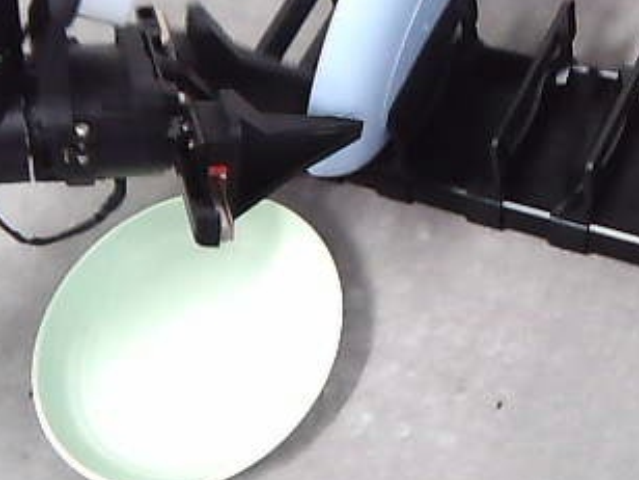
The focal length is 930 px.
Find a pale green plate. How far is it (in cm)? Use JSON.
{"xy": [181, 358], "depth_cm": 58.1}
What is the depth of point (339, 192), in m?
0.603
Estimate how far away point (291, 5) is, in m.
0.578
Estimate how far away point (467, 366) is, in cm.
52.7
